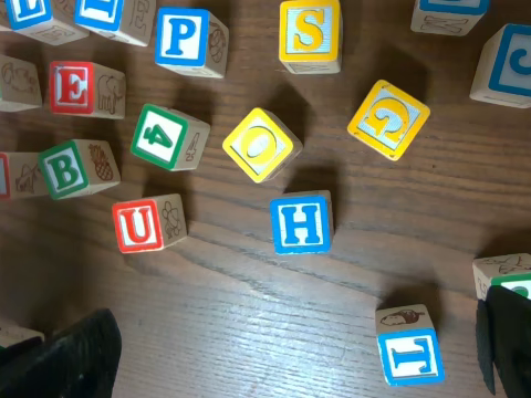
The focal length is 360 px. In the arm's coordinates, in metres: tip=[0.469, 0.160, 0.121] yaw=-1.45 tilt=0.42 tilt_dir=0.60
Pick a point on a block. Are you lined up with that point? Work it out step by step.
Block: pixel (310, 17)
Spot straight below the gripper: (325, 252)
Gap right in the image ~ -0.010 m
Gap up in the image ~ 0.120 m
Image right, in the arm's axes = (cos(yaw), sin(yaw)) = (cos(-1.45), sin(-1.45)) = (0.121, -0.993)
Image up, in the arm's axes = (-sin(yaw), cos(yaw)) = (0.993, 0.121)
Move = gap right * image right + gap up * image up = -0.010 * (0.121, -0.993) + 0.120 * (0.993, 0.121) = (0.118, 0.024) m
Target = tip + move = (0.469, 0.160) + (0.118, 0.024) = (0.587, 0.184) m
Distance to move = sqrt(0.118**2 + 0.024**2) = 0.120 m
Lined up (within 0.02 m)? 0.120 >= 0.02, so no
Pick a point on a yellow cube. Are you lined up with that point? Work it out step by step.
Yellow cube: pixel (392, 115)
Spot straight below the gripper: (325, 252)
Gap right in the image ~ 0.032 m
Gap up in the image ~ 0.071 m
Image right, in the arm's axes = (cos(yaw), sin(yaw)) = (cos(-1.45), sin(-1.45)) = (0.121, -0.993)
Image up, in the arm's axes = (-sin(yaw), cos(yaw)) = (0.993, 0.121)
Move = gap right * image right + gap up * image up = 0.032 * (0.121, -0.993) + 0.071 * (0.993, 0.121) = (0.074, -0.023) m
Target = tip + move = (0.469, 0.160) + (0.074, -0.023) = (0.543, 0.137) m
Distance to move = sqrt(0.074**2 + (-0.023)**2) = 0.077 m
Lined up (within 0.02 m)? 0.077 >= 0.02, so no
